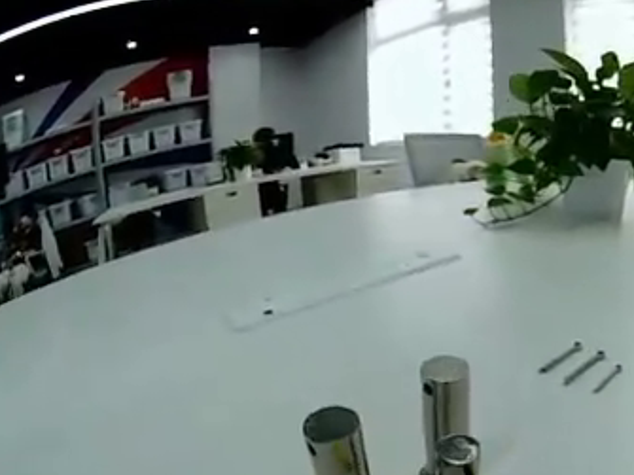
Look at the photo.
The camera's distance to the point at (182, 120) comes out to 503.4 cm.
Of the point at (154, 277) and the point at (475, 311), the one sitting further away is the point at (154, 277).
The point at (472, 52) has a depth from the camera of 315.6 cm.
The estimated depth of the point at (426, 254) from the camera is 51.7 cm.
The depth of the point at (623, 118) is 57.4 cm.
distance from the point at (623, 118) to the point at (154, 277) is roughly 87.4 cm
